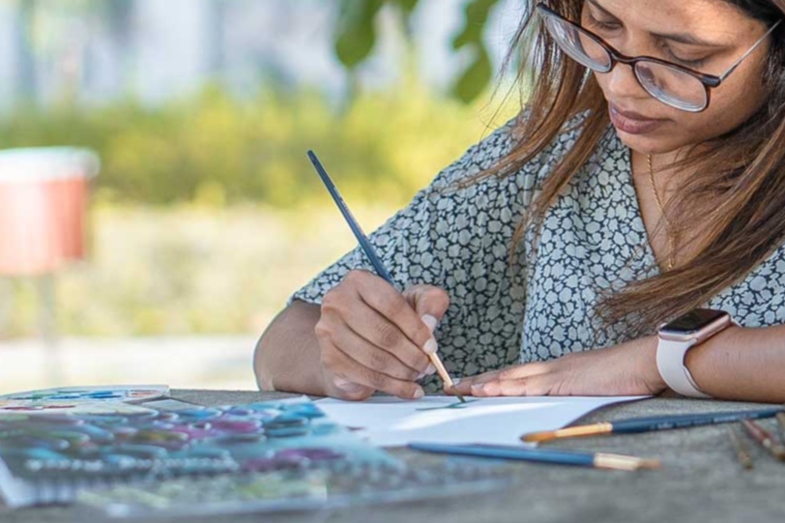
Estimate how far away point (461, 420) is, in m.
1.921
